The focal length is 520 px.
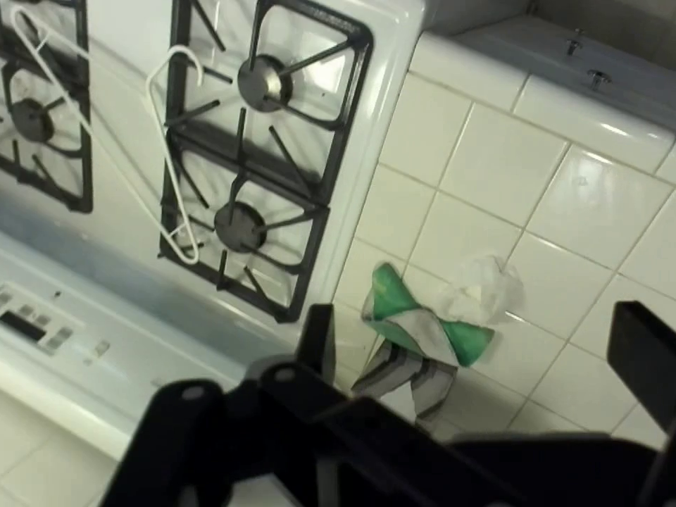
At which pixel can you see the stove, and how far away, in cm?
(129, 43), 70.2 cm

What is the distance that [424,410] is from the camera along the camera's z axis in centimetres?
64.5

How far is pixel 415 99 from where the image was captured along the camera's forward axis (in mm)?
583

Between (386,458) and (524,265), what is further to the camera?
(524,265)

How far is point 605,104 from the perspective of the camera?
1.702ft

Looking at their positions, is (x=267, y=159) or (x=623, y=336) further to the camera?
(x=267, y=159)

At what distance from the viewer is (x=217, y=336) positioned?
82.7 cm

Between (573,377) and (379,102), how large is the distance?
16.23 inches

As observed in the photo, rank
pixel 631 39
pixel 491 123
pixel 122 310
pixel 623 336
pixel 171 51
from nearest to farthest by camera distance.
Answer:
pixel 623 336 < pixel 491 123 < pixel 171 51 < pixel 122 310 < pixel 631 39

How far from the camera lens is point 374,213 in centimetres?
65.6

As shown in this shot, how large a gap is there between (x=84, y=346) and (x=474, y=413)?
1.833 ft

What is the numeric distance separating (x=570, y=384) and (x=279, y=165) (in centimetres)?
46.9

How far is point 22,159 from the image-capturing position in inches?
35.08

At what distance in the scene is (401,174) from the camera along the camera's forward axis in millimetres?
625

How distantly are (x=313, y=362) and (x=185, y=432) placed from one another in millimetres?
37

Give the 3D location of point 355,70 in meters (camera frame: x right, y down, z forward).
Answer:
(0.020, -0.209, 0.589)

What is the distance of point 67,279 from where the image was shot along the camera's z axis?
851 millimetres

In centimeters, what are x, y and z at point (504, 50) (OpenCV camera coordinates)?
(20.4, -24.9, 62.0)
